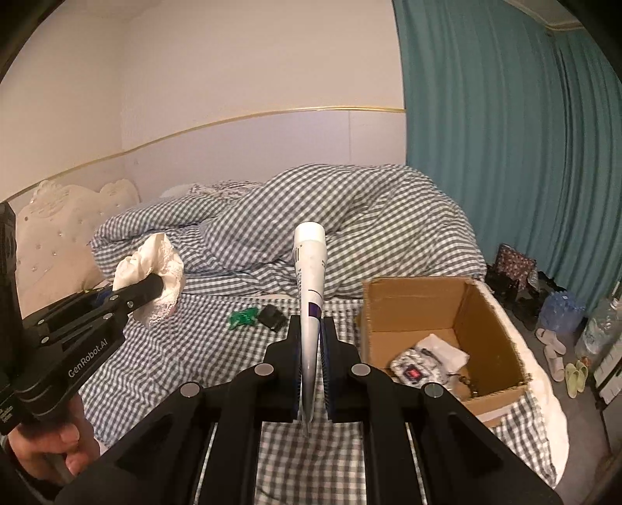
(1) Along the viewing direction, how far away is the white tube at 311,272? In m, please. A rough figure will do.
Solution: 0.11 m
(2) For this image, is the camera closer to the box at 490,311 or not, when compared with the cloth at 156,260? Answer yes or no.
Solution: No
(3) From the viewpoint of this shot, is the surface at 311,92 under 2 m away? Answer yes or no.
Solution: Yes
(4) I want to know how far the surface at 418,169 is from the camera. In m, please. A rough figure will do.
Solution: 1.30 m
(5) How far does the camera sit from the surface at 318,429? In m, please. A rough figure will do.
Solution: 0.33 m
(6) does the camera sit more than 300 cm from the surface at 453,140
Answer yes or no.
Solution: No
